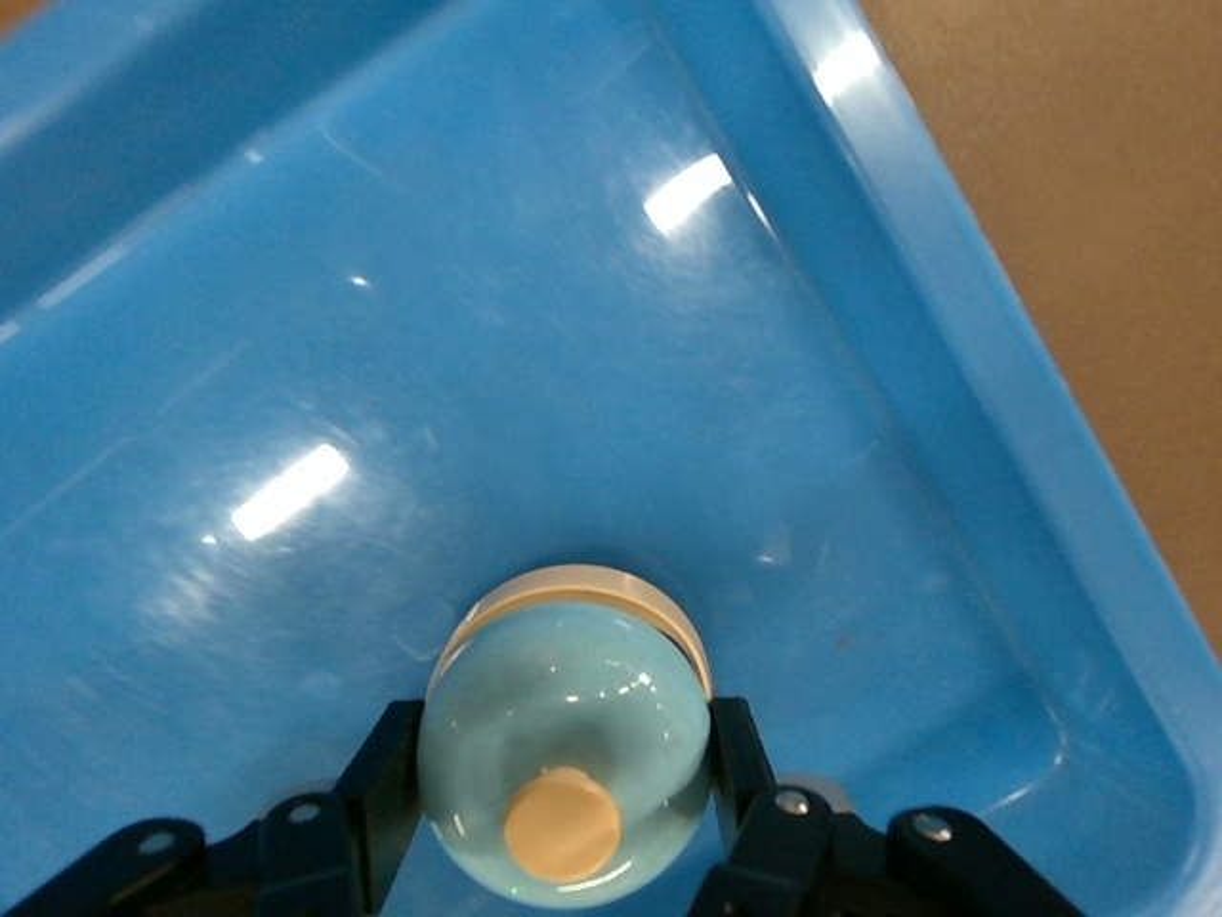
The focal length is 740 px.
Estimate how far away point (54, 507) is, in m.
0.170
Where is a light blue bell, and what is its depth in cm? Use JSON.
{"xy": [566, 749], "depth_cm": 12.5}
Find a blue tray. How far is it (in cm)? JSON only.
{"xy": [993, 365], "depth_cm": 13.1}
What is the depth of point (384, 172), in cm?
15.8
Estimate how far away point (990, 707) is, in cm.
17.3
